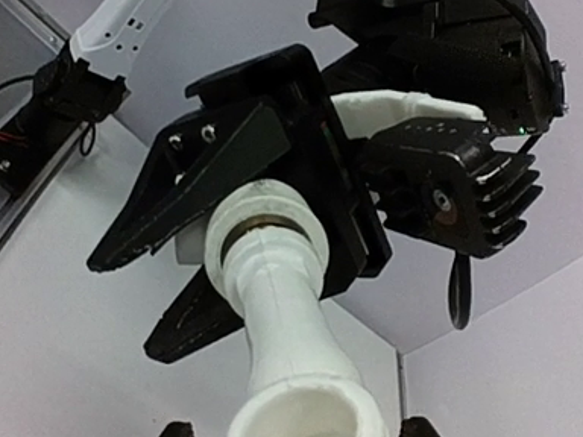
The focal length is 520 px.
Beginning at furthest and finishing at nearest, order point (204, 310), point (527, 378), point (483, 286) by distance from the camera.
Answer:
point (483, 286), point (527, 378), point (204, 310)

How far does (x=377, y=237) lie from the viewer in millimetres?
212

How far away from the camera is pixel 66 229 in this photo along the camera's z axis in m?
0.582

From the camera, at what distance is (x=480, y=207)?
0.429 feet

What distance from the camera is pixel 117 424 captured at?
0.495 meters

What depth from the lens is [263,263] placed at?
0.131m

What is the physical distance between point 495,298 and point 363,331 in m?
0.275

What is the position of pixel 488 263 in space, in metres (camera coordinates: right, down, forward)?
(0.361, 0.086, 0.919)

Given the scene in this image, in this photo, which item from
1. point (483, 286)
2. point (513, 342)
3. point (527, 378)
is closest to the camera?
point (527, 378)

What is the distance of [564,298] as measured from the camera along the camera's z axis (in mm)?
879

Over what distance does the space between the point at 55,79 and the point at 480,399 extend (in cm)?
83.7

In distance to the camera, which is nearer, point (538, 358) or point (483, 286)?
point (538, 358)

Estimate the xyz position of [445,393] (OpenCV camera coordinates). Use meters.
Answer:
(0.289, 0.335, 0.927)

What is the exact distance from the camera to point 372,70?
25.0 cm

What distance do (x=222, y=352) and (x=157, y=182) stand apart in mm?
512

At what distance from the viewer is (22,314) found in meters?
0.479

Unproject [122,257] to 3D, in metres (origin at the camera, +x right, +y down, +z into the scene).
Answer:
(-0.053, 0.013, 0.157)

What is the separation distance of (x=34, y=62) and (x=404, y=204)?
673mm

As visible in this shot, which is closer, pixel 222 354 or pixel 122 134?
pixel 222 354

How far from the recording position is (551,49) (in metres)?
0.667

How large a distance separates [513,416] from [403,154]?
2.667 feet

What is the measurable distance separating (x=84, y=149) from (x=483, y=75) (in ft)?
1.911

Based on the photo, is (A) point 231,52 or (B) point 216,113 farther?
(A) point 231,52
